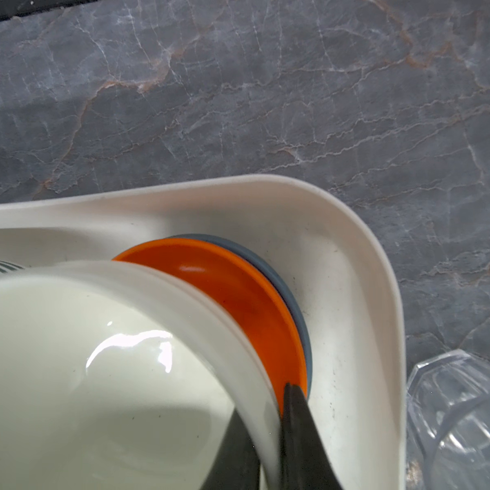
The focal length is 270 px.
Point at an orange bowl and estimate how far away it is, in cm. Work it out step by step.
Position in the image: (194, 261)
Endpoints: (158, 239), (306, 375)
Apparent size = √((306 − 158)² + (375 − 239)²) = 201 px
Actual size ≈ 8.2 cm
Depth = focal length × actual size / apparent size = 270 × 8.2 / 201 = 11.0 cm
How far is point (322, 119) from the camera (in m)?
0.171
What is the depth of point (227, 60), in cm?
18.0
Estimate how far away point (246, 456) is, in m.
0.063
